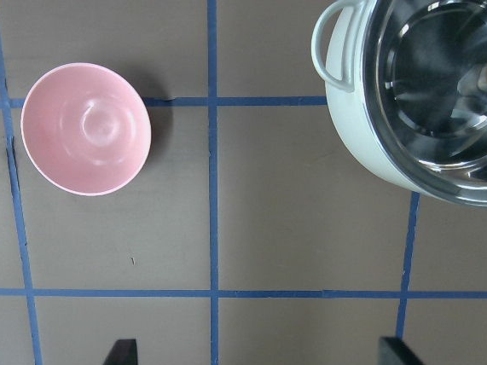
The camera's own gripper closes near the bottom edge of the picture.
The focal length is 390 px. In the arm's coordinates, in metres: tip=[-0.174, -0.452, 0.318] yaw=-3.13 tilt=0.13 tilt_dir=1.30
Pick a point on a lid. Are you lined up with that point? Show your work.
Lid: at (430, 50)
Going straight down, the gripper lands at: (244, 193)
Gap right in the picture ≈ 0.184 m
Gap up in the picture ≈ 0.152 m
Picture right, in the arm's axes = (cos(yaw), sin(yaw)) = (cos(-3.13), sin(-3.13)) = (-1.000, -0.012)
Picture up, in the arm's axes = (-sin(yaw), cos(yaw)) = (0.012, -1.000)
Move = gap right × picture right + gap up × picture up = 0.184 × (-1.000, -0.012) + 0.152 × (0.012, -1.000) = (-0.182, -0.154) m
Target = tip + move = (-0.174, -0.452) + (-0.182, -0.154) = (-0.356, -0.606) m
Distance to move = √((-0.182)² + (-0.154)²) = 0.238 m
Lined up (within 0.02 m)? 0.238 ≥ 0.02, so no
